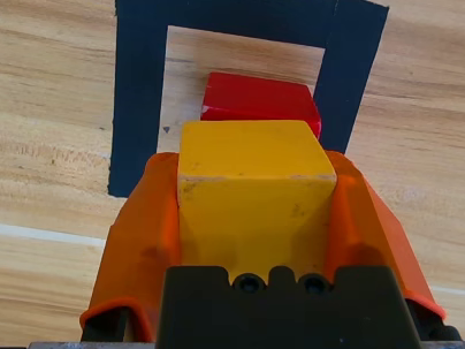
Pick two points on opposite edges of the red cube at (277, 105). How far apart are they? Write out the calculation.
True span ≈ 4.0 cm
Endpoints: (204, 94), (317, 112)
Apparent span = √((317 - 204)² + (112 - 94)²) = 114 px
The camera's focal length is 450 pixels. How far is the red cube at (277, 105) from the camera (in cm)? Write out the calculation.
Distance = focal length · true span / apparent span = 450 · 4.0 / 114 = 15.8 cm
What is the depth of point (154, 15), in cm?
17.4
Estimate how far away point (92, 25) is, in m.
0.18
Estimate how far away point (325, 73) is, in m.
0.18
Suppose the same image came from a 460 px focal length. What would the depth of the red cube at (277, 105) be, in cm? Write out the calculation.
Distance = focal length · true span / apparent span = 460 · 4.0 / 114 = 16.1 cm
